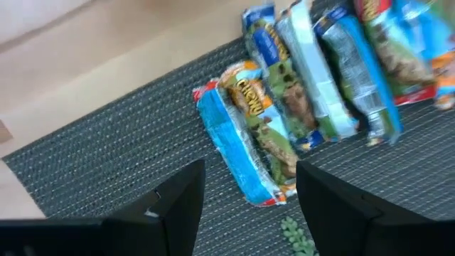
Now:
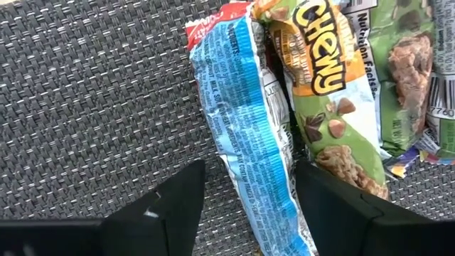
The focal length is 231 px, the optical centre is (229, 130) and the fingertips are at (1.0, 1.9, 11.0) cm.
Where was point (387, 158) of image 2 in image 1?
[295, 140]
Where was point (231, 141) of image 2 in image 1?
[220, 140]
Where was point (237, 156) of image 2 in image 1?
[223, 146]
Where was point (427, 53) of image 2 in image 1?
[300, 90]
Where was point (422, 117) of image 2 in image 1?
[309, 119]
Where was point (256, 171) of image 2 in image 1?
[232, 152]
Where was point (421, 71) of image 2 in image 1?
[299, 98]
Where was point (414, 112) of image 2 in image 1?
[300, 117]
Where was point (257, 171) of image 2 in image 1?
[233, 151]
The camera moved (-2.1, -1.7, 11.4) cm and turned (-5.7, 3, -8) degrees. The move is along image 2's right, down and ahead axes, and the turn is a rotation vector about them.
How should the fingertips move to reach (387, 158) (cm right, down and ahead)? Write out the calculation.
In image 1: (295, 140)
Lens distortion: small
With the camera's turn undone = (295, 140) rotated by (5.7, -3, 8) degrees = (282, 125)
Shift in x = 282 - 387 = -105 px
Pixels from centre = 282 - 229 = 53 px
Depth = (focal length · move right - pixels from centre · move ahead) / shift = (231 · (-2.1) - 53 · 11.4) / (-105) = (-485.1 - 604.2) / (-105) = -1089.3 / (-105) = 10.4 cm
Right of the camera = (x - centre x) · depth / focal length = (387 - 229) · 10.4 / 231 = 7.1 cm
Down from the camera = (y - centre y) · depth / focal length = (158 - 130) · 10.4 / 231 = 1.3 cm
Offset = (right, down, depth) - fingertips = (7.1, 1.3, 10.4) - (1.0, 1.9, 11.0) = (6.1, -0.6, -0.6) cm
Would closing now pinch that exact spot? no
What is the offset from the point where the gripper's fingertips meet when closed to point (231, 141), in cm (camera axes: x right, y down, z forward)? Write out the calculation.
In image 1: (220, 140)
Lens distortion: small
With the camera's turn undone = (220, 140) rotated by (5.7, -3, 8) degrees = (208, 115)
Shift in y = 115 - 141 = -26 px
Pixels from centre = 115 - 130 = -15 px
Depth = (focal length · move down - pixels from centre · move ahead) / shift = (231 · (-1.7) - (-15) · 11.4) / (-26) = (-392.7 - (-171)) / (-26) = -221.7 / (-26) = 8.5 cm
Right of the camera = (x - centre x) · depth / focal length = (231 - 229) · 8.5 / 231 = 0.1 cm
Down from the camera = (y - centre y) · depth / focal length = (141 - 130) · 8.5 / 231 = 0.4 cm
Offset = (right, down, depth) - fingertips = (0.1, 0.4, 8.5) - (1.0, 1.9, 11.0) = (-0.9, -1.5, -2.5) cm
Would closing now pinch that exact spot? no
